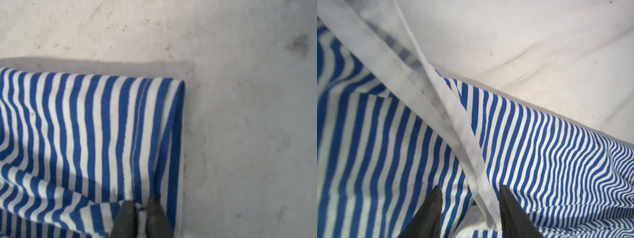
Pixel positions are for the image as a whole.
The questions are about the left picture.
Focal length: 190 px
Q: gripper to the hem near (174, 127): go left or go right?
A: Going by the photo, right.
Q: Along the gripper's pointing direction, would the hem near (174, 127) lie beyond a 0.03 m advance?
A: nope
